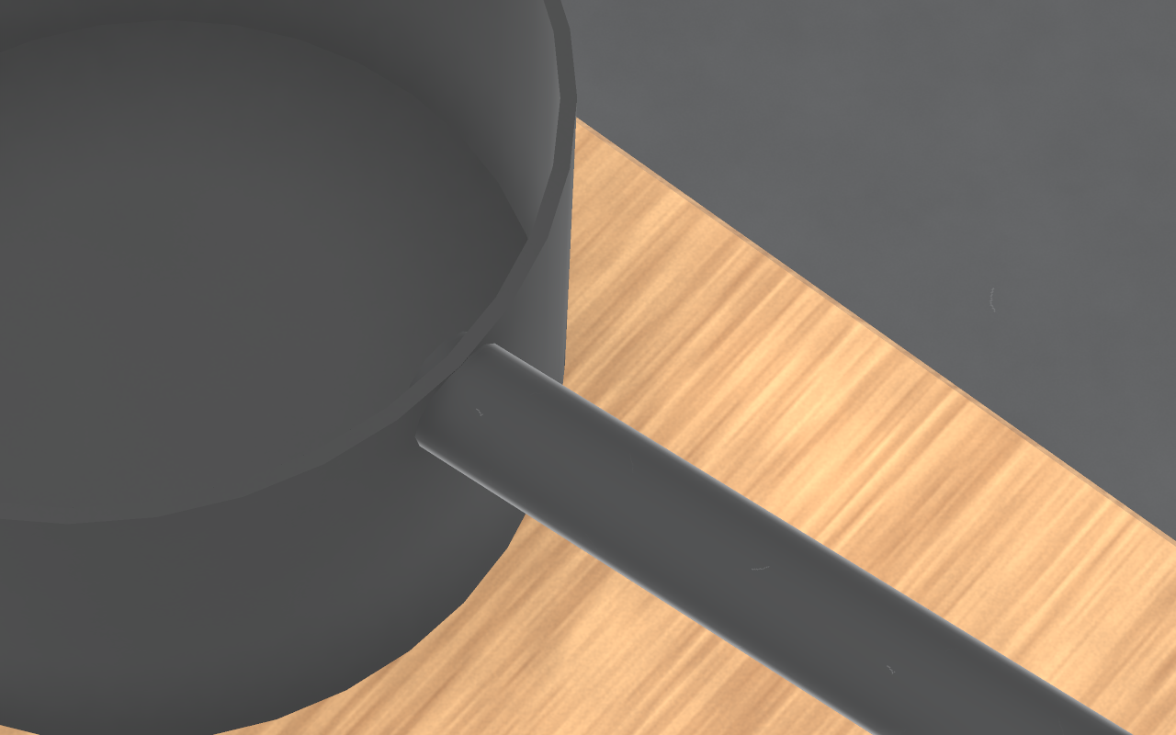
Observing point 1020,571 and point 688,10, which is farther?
point 688,10

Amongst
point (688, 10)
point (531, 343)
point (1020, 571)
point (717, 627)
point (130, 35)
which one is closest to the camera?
point (717, 627)

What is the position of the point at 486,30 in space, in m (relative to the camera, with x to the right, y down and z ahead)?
(-0.020, -0.065, 0.762)

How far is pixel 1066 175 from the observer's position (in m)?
1.645

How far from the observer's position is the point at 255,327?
0.785 metres

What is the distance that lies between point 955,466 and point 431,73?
132 mm

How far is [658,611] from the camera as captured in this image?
2.490ft

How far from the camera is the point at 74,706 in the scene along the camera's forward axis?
0.731 metres

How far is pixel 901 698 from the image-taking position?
2.061 ft

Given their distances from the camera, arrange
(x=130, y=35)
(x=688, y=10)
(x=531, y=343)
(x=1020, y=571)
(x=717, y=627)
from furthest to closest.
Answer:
(x=688, y=10), (x=130, y=35), (x=1020, y=571), (x=531, y=343), (x=717, y=627)

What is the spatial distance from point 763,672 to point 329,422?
0.324 ft

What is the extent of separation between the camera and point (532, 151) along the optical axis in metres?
0.765

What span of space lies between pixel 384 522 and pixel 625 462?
2.36 inches

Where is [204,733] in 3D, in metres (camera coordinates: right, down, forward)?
(-0.072, 0.069, 0.744)

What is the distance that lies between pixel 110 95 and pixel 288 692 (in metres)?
0.144

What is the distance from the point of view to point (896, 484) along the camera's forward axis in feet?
2.534

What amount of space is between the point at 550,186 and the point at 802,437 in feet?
0.350

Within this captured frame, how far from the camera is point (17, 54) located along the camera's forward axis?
81.7 centimetres

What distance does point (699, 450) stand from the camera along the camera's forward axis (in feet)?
2.546

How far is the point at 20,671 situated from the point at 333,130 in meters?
0.146

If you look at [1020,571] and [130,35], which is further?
[130,35]

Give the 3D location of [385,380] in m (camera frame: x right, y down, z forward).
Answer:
(-0.040, 0.003, 0.779)
